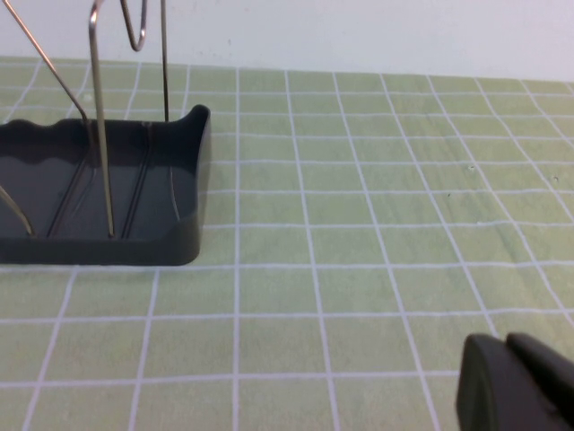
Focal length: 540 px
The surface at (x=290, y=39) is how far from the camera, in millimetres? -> about 593 mm
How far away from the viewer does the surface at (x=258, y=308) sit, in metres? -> about 0.343 m
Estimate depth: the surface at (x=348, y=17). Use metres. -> about 0.582 m
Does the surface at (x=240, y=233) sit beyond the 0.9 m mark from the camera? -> no
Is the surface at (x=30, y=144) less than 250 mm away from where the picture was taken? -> no
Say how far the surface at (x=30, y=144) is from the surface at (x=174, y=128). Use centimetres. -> about 11.5 cm
